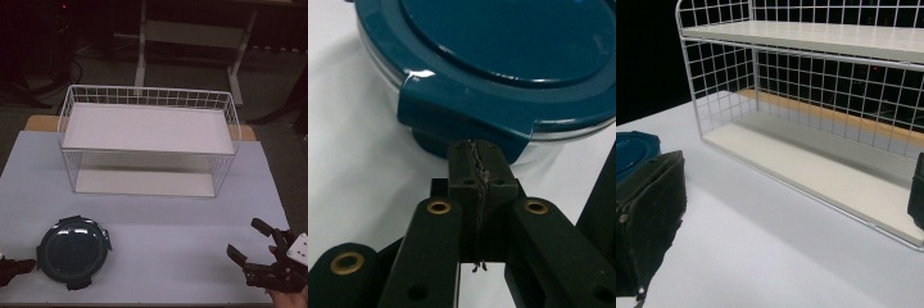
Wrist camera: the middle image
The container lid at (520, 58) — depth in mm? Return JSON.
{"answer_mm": 118}
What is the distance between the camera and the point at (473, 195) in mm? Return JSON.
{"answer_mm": 74}
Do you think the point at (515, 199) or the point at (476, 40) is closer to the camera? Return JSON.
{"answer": "point at (515, 199)"}
